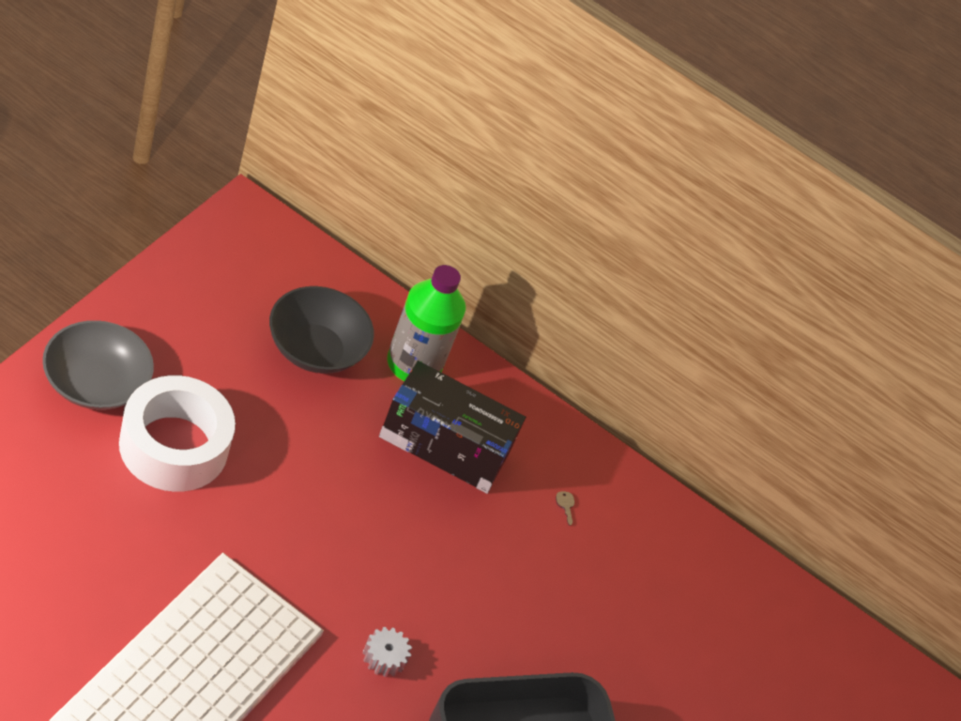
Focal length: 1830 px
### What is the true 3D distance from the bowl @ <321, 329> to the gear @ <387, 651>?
Roughly 0.42 m in a straight line.

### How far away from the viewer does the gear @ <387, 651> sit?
1.81 m from the camera.

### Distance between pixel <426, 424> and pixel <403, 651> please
Roughly 0.26 m.

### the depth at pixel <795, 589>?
Close to 2.02 m.

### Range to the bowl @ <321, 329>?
I'd say 2.07 m.

